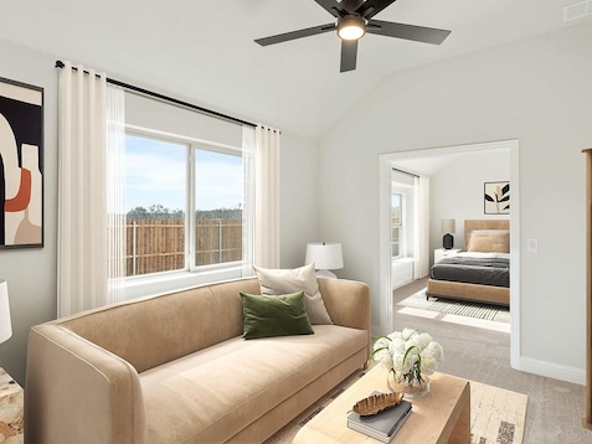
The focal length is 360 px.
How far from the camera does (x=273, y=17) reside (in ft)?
8.67

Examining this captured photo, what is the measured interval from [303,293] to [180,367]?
117cm

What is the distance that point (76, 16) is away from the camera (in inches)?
82.3

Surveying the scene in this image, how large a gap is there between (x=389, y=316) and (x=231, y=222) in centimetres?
208

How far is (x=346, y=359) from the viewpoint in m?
2.80

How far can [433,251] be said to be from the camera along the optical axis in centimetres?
804

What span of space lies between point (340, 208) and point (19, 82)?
3196 millimetres

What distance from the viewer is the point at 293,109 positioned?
3804mm

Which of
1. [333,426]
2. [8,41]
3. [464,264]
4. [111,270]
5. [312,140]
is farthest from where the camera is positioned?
[464,264]

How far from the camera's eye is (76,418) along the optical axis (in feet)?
5.07

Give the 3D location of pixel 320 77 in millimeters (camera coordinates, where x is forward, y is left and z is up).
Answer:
(3534, -245, 1426)

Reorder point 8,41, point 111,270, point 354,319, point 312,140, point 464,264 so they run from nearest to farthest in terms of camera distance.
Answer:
point 8,41 → point 111,270 → point 354,319 → point 312,140 → point 464,264

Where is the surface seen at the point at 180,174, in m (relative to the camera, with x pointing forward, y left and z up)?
(3.20, 1.03, 0.43)

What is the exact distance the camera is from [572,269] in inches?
117

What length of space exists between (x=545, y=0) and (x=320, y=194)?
274 cm

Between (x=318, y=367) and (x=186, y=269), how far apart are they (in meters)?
1.53

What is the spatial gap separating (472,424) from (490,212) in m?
5.88

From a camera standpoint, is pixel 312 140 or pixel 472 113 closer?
pixel 472 113

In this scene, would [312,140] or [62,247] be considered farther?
[312,140]

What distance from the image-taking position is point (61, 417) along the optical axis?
1.64 metres

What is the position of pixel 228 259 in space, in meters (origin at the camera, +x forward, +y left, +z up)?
(3.66, 0.69, -0.39)

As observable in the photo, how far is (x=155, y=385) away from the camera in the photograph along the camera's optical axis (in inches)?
78.0
